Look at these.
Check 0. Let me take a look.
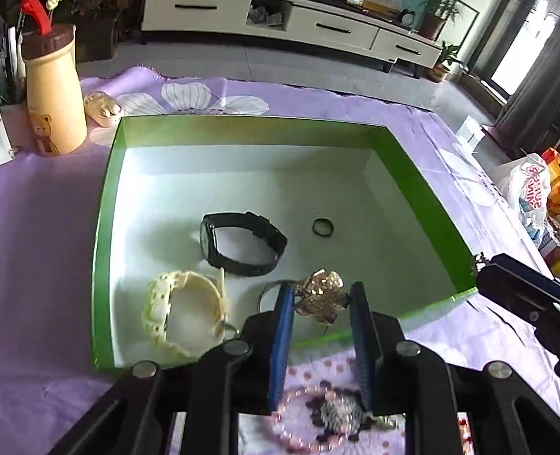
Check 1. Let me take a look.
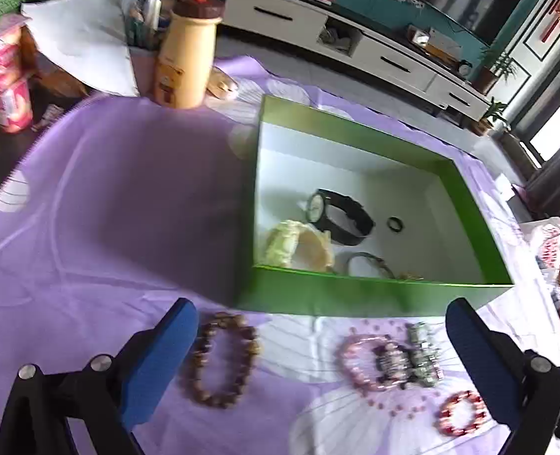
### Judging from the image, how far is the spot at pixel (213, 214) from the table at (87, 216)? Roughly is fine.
5 inches.

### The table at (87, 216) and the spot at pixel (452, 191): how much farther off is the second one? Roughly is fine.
5 inches.

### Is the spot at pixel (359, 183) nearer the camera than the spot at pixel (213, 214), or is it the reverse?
The spot at pixel (213, 214).

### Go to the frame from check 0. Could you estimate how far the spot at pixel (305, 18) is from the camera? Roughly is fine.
58 inches.

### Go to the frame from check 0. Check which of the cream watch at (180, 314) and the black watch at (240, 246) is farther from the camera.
The black watch.

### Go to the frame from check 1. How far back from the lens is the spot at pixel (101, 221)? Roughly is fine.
9 inches.

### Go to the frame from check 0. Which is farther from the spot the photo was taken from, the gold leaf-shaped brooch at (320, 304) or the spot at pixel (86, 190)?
The spot at pixel (86, 190).

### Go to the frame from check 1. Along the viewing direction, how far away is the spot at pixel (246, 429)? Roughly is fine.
7 inches.

